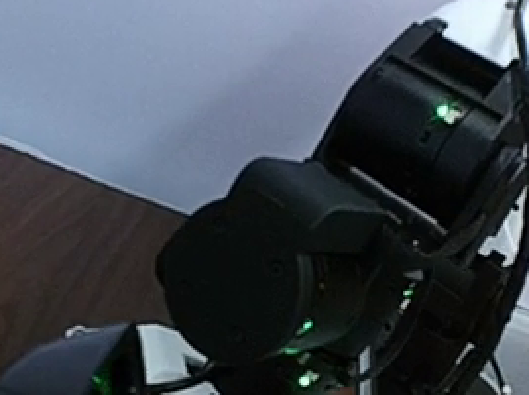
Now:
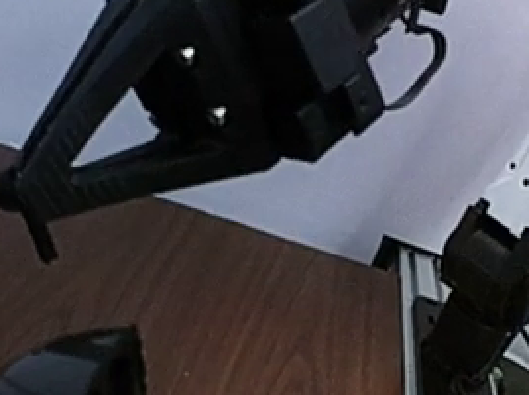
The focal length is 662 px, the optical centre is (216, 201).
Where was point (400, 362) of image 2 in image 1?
[354, 369]
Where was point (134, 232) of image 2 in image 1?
[85, 224]
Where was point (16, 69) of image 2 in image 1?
out of view
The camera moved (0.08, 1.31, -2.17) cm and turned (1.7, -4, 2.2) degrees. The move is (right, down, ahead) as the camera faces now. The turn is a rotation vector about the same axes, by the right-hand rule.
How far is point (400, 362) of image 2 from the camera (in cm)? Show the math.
Match in image 1: (354, 369)
Lens distortion: too large to triangulate
Estimated depth ≈ 55.1 cm
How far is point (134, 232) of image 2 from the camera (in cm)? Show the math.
Match in image 1: (85, 224)
Lens distortion: small
Without the rotation = (85, 224) rotated by (-1.7, 4, -2.2) degrees = (134, 247)
Disparity in y = 247 - 232 = 15 px
Pixels from centre = 247 - 201 = 46 px
Depth = (focal length * move down - pixels from centre * move ahead) / disparity = (662 * 1.31 - 46 * (-2.17)) / 15 = (867.22 - (-99.82)) / 15 = 967.04 / 15 = 64.5 cm
